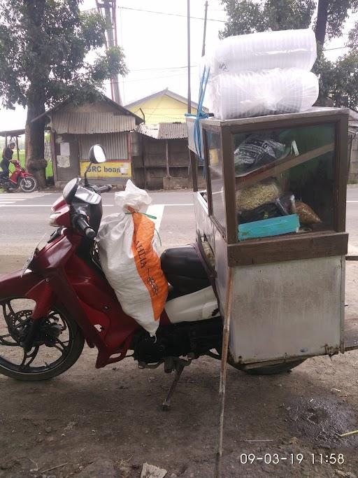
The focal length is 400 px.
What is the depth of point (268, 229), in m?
1.924
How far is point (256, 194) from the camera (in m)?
1.915
